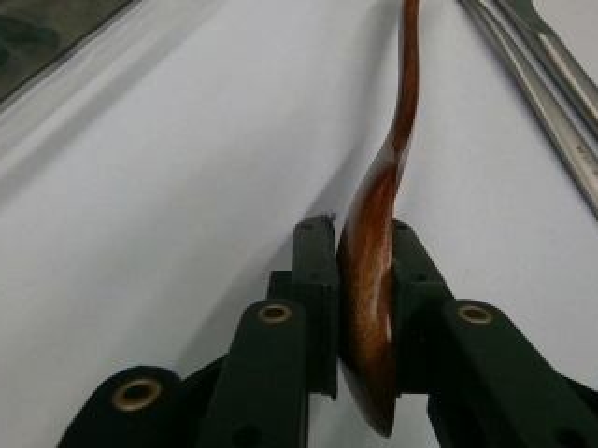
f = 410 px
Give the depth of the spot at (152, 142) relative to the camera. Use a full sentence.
The z-distance from the camera to the spot at (152, 142) is 151 mm.
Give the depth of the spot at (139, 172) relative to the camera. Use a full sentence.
The z-distance from the camera to the spot at (139, 172) is 146 mm.
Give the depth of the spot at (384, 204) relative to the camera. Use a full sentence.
The z-distance from the camera to the spot at (384, 204) is 89 mm.
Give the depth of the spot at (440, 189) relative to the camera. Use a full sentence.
The z-distance from the camera to the spot at (440, 189) is 145 mm.
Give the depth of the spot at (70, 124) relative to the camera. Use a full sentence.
The z-distance from the camera to the spot at (70, 124) is 154 mm.
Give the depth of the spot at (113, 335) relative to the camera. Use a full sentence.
The z-distance from the camera to the spot at (113, 335) is 123 mm.
